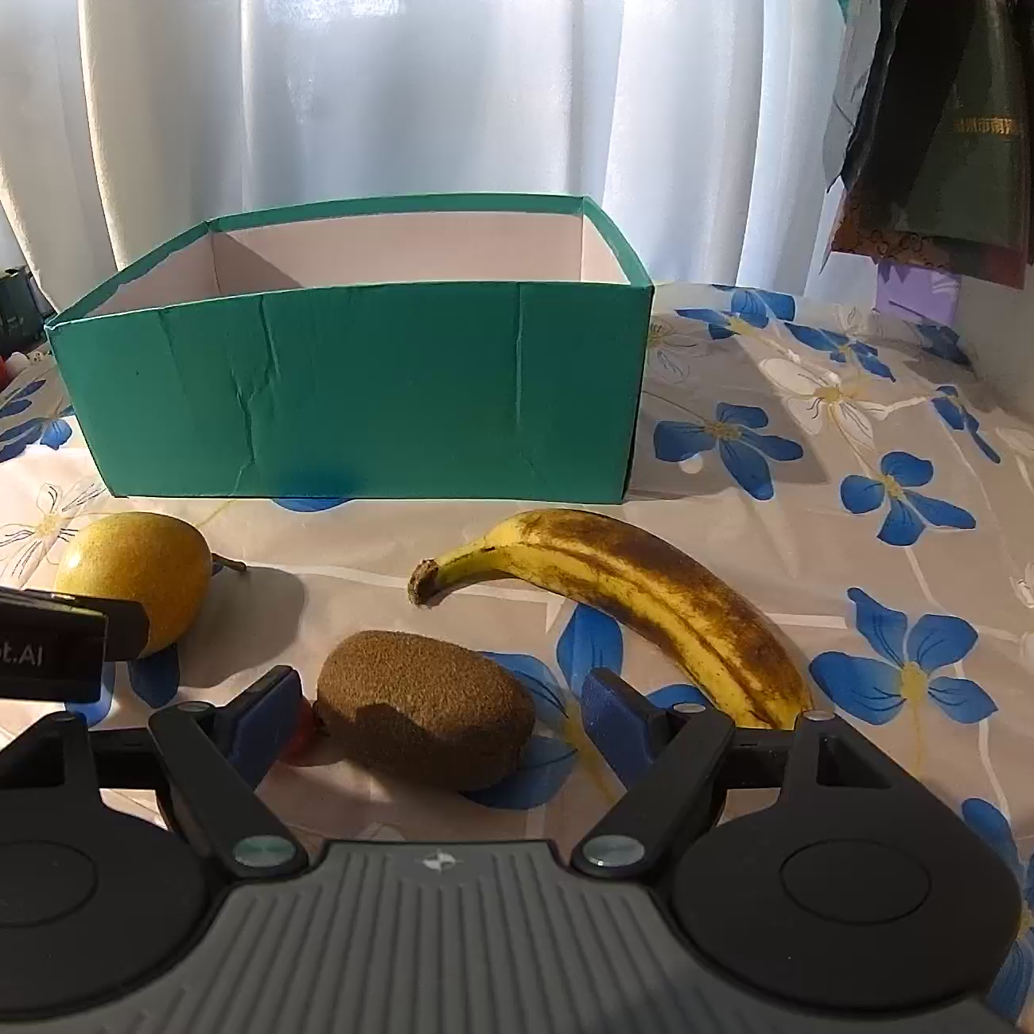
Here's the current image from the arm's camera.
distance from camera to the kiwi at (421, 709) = 16.7 cm
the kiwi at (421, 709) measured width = 4.5 cm
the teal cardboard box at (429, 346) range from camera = 23.1 cm
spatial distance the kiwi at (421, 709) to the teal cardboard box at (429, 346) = 14.2 cm
